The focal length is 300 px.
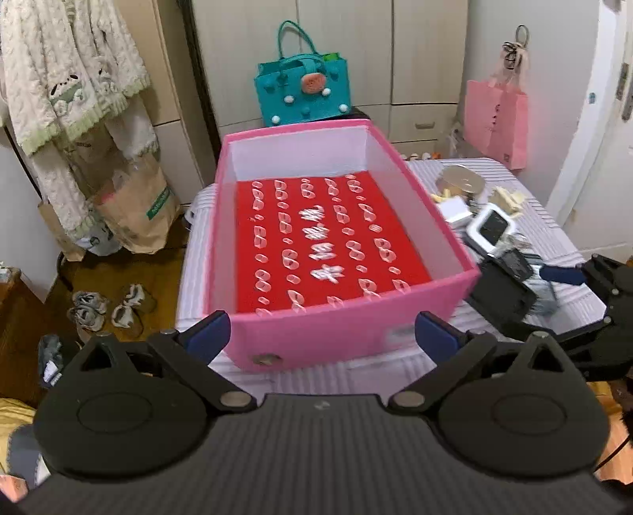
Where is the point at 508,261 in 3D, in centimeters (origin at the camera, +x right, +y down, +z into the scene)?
(23.4, 2.0, 31.2)

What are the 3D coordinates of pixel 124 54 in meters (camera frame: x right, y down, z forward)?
(-0.678, -0.661, 0.691)

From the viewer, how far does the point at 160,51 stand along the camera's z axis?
2.707ft

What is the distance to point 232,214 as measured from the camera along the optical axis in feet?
1.11

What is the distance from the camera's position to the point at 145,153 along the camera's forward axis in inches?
40.62

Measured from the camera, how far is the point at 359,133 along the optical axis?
0.39 m

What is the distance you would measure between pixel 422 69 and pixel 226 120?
815 millimetres

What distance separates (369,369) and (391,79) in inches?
43.99

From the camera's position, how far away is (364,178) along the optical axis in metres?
0.42

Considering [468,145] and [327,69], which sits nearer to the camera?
[327,69]

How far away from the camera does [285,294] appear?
0.959ft

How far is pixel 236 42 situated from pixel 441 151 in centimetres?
97.6

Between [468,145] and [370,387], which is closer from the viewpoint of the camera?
[370,387]

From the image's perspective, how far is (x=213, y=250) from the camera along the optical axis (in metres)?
0.23

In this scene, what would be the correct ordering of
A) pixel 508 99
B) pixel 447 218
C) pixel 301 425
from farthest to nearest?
1. pixel 508 99
2. pixel 447 218
3. pixel 301 425

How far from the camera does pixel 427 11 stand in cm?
81.3

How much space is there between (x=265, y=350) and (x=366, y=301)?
0.09 m

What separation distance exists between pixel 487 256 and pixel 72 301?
160.2 cm

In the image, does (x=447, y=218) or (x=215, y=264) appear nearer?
(x=215, y=264)

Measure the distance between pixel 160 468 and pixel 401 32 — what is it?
1.24m

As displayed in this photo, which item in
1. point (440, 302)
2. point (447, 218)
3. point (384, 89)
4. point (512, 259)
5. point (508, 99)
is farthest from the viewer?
point (384, 89)

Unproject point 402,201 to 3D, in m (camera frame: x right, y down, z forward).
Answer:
(0.096, -0.051, 0.327)

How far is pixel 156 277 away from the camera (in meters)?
1.19
